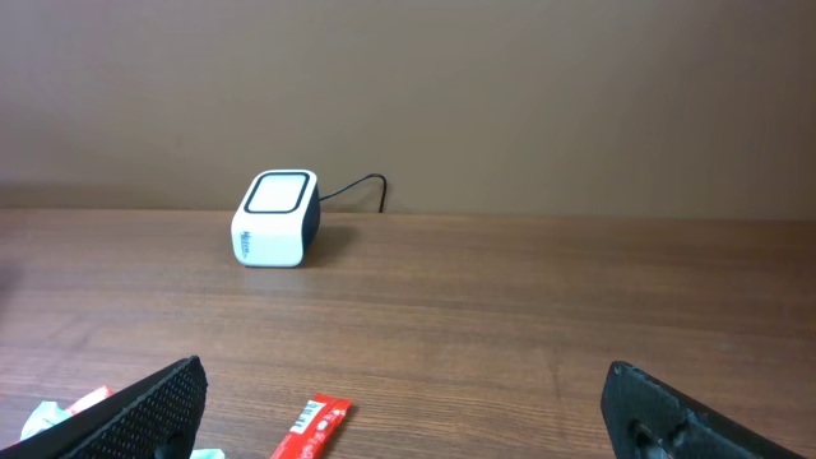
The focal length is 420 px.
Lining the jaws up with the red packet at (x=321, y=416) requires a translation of 61 mm to the left and 177 mm down.
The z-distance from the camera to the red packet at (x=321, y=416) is 299 mm.
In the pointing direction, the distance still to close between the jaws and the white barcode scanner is 378 mm.
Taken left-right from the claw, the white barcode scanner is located 155 mm to the left.
